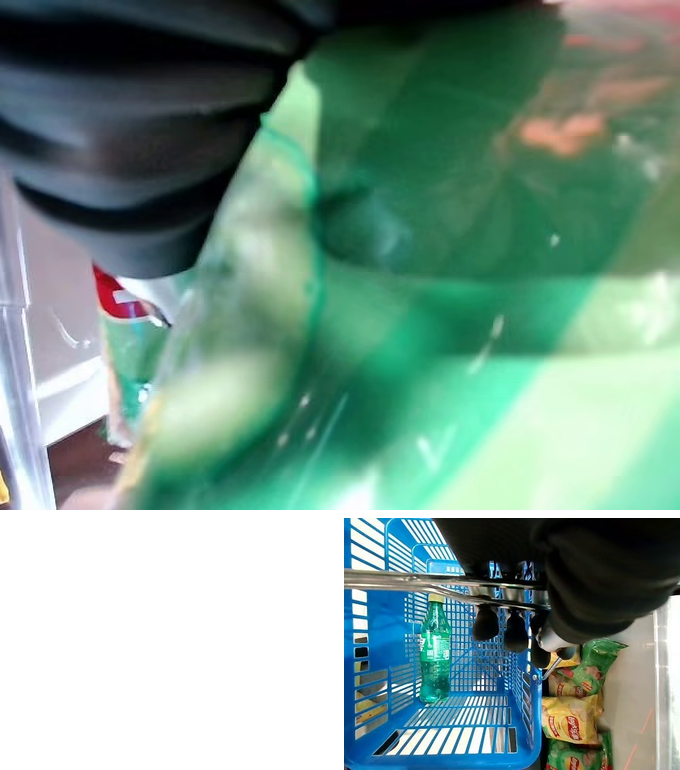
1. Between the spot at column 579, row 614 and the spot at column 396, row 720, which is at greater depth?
The spot at column 396, row 720
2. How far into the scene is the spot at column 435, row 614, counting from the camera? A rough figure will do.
30 cm
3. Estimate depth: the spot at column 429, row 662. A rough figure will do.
30 cm
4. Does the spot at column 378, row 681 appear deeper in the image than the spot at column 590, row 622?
Yes
